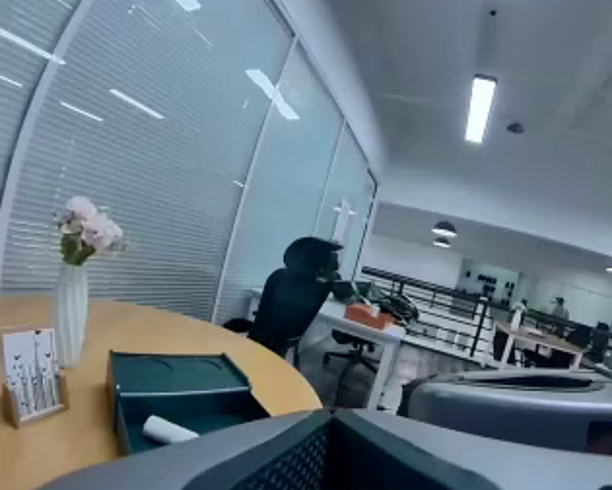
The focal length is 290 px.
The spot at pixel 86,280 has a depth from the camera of 0.537 m.
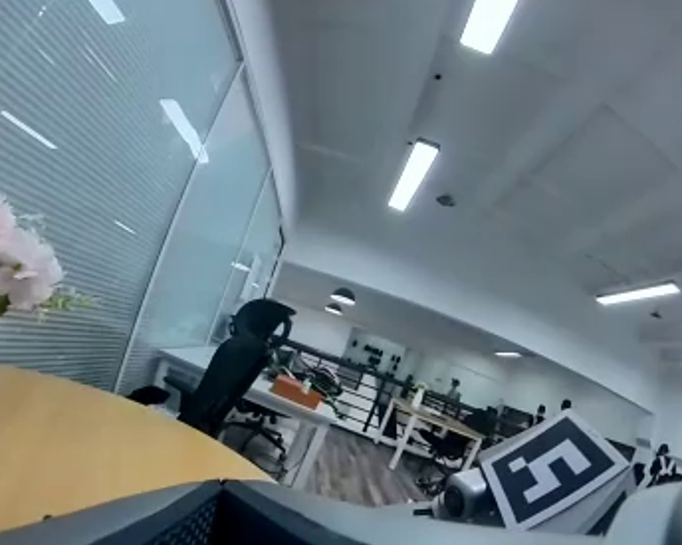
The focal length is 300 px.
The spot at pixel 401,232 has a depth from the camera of 4.655 m.
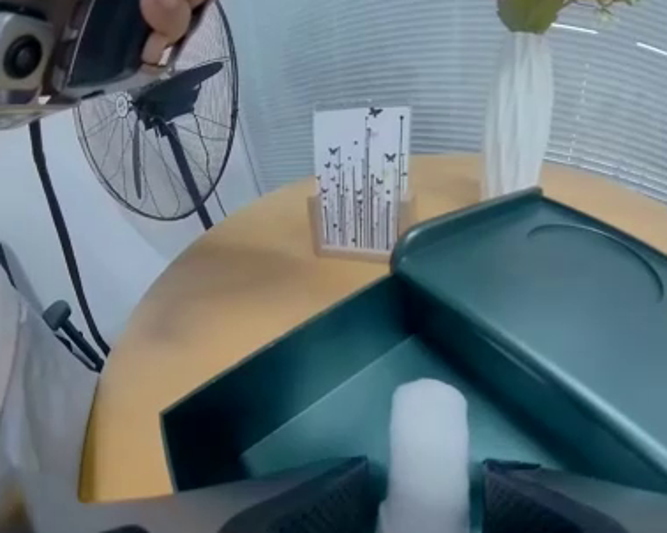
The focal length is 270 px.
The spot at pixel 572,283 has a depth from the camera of 0.091 m.
